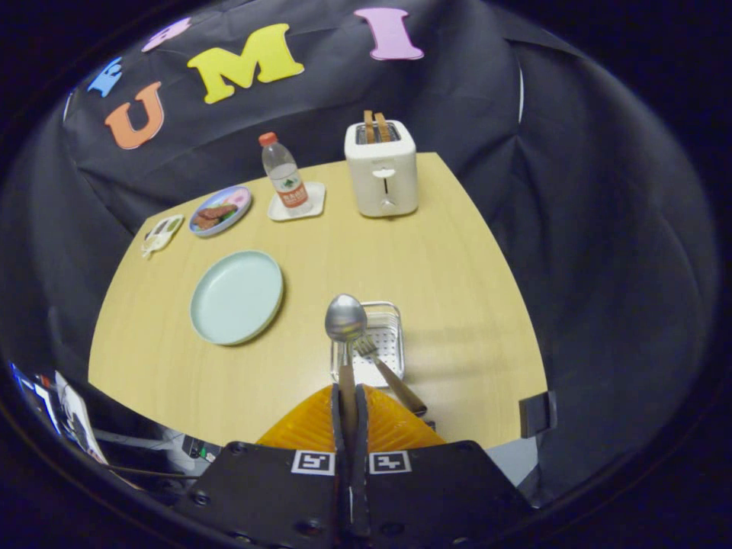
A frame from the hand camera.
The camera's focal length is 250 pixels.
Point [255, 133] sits 62.4 centimeters from the camera.
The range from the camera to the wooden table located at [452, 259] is 41.2 centimeters.
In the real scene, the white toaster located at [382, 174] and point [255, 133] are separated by 58.2 centimeters, point to point.
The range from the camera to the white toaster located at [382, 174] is 37.4 centimeters.
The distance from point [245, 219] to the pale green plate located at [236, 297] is 27.6 centimeters.
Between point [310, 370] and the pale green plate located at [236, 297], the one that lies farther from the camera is the pale green plate located at [236, 297].
